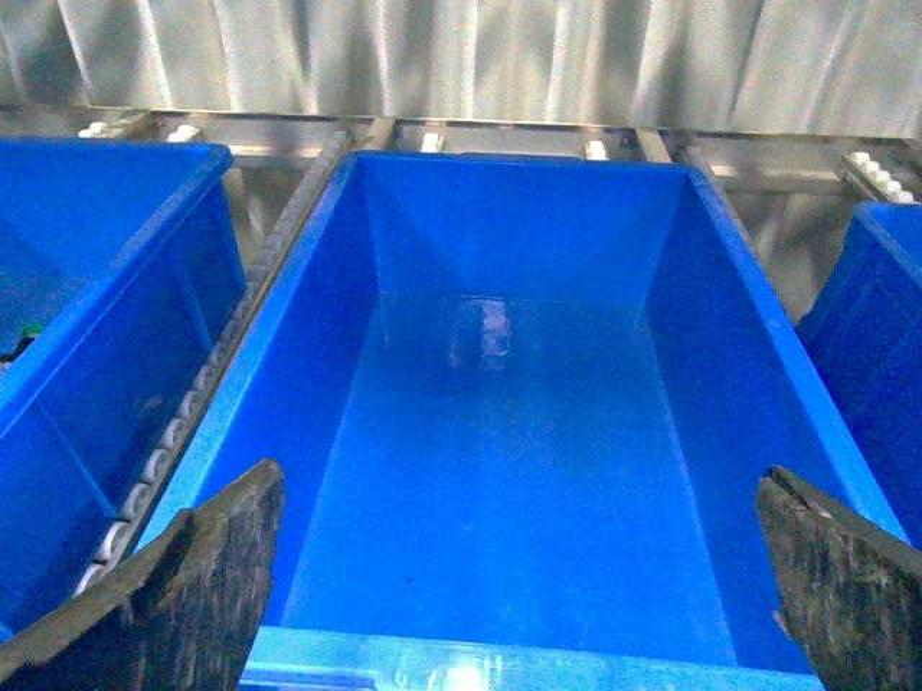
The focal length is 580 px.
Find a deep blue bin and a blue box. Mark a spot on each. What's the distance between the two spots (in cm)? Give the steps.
Deep blue bin: at (523, 380), depth ≈ 59.2 cm
Blue box: at (862, 330), depth ≈ 48.9 cm
Difference in the image plane ≈ 28.4 cm
Depth difference = 59.2 − 48.9 = 10.3 cm
Total distance = √(difference in the image plane² + depth difference²) = √(28.4² + 10.3²) = 30.2 cm
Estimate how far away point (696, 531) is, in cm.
45.5
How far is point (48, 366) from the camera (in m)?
0.349
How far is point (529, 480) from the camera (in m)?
0.496
